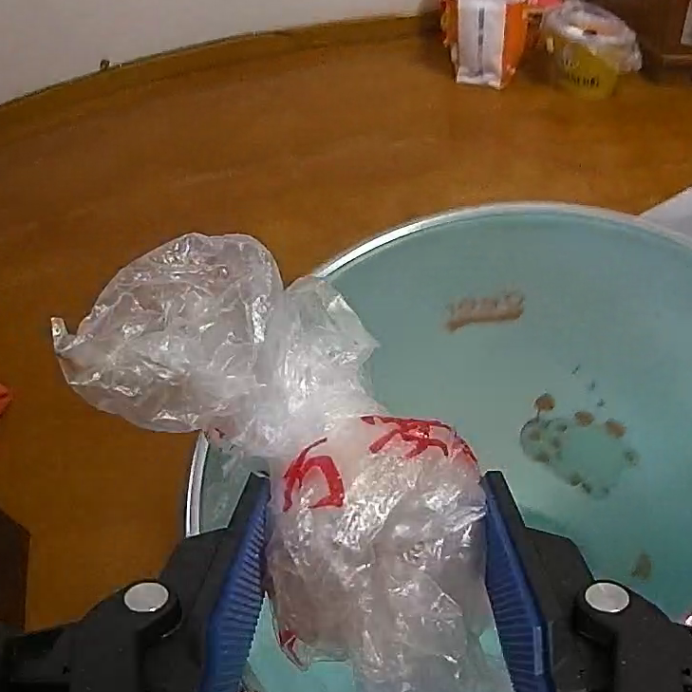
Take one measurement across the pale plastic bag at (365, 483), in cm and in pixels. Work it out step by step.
Actual size: about 4.2 cm
Edge pixels: (265, 565), (441, 423)
Size in the image = sqrt((441 - 265)^2 + (565 - 423)^2) = 226 px
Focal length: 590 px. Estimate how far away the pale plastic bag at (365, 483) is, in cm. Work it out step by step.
Depth = focal length * actual size / size in the image = 590 * 4.2 / 226 = 11.0 cm
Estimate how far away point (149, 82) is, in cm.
166.6
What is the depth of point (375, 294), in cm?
22.4
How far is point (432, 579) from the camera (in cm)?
9.4
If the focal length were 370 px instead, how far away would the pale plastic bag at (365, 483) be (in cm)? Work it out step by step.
Depth = focal length * actual size / size in the image = 370 * 4.2 / 226 = 6.9 cm
